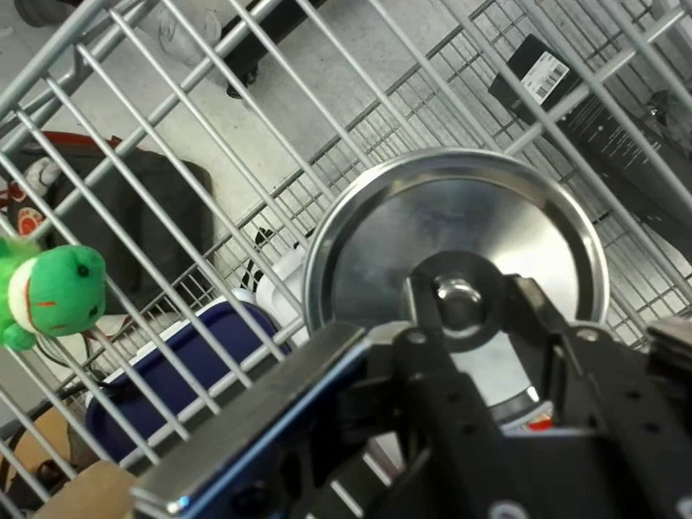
Q1. Tell me the distance from the viewpoint to the lid at (455, 220). In cm, please.
A1. 18.1

Q2. Is the surface at (222, 125) more remote from the camera than the surface at (507, 225)?
A2. Yes.

Q3. Compute the depth of the surface at (619, 169) in camera coordinates. In cm, please.
A3. 62.0

